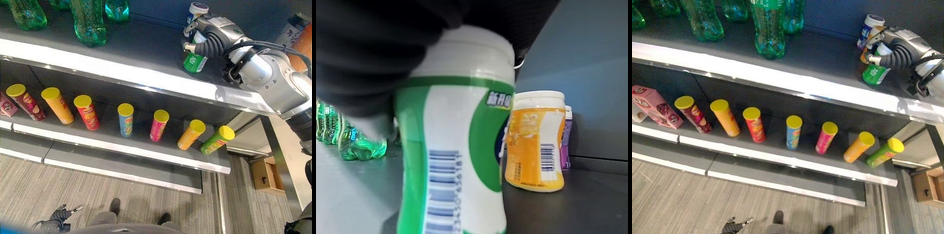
Roughly how far is point <526, 184> from point <547, 60> in the actual scene?
A. 12.3 cm
B. 23.7 cm

B

Estimate how far point <367, 37> lies from point <344, 171> in the physical scene.
A. 12.5 cm
B. 5.2 cm
C. 19.4 cm
D. 8.1 cm

C

So how far away from us is point <367, 37> in this picture?
A. 8.7 cm
B. 4.4 cm
C. 2.2 cm

B

Taking depth into account, what's the distance between point <592, 134> and point <596, 92>?
A. 14.1 cm
B. 68.2 cm
C. 6.4 cm
D. 31.0 cm

C

